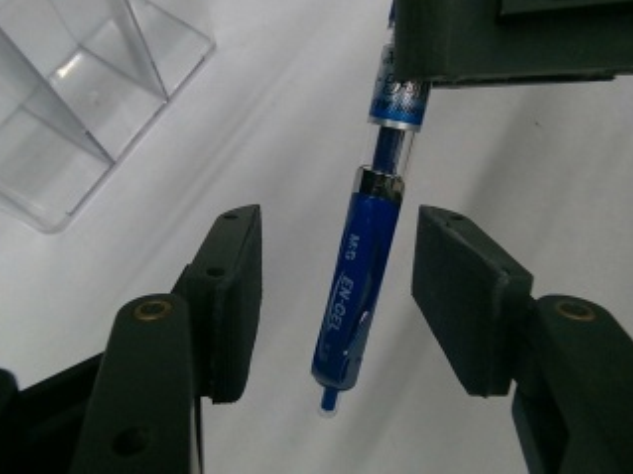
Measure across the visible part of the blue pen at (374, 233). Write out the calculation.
True size ≈ 1.0 cm
Edge pixels: (347, 227), (391, 237)
Apparent size = √((391 − 347)² + (237 − 227)²) = 45 px
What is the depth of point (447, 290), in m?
0.094
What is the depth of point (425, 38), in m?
0.076
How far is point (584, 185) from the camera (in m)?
0.222
